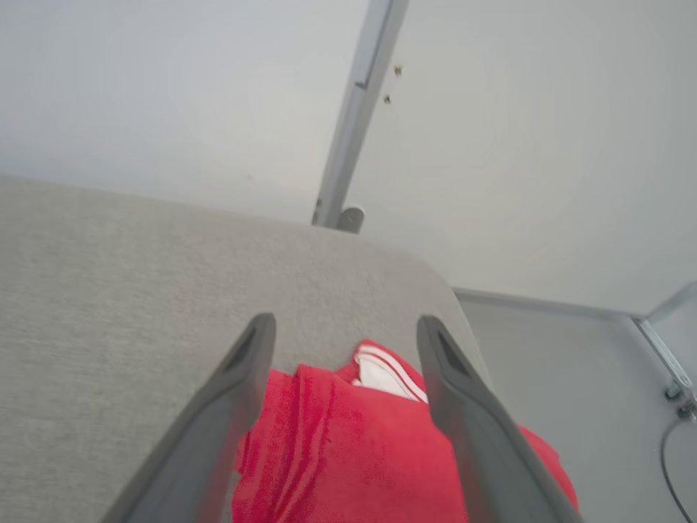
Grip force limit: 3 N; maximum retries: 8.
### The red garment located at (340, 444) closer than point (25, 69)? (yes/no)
yes

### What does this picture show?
Two dark gripper fingers are positioned over a red cloth item with white trim at the rounded corner of a grey surface, with pale panels and metal framing behind.

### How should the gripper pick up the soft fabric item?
Pinch a raised fold of the fabric firmly and lift it slowly so that it doesn't slip.

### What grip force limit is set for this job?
The grip force limit is 3 N.

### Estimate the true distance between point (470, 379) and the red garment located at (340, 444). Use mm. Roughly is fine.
141

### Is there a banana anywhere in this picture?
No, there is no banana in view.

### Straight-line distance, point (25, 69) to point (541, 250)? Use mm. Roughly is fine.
944

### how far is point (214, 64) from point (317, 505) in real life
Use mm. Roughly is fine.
433

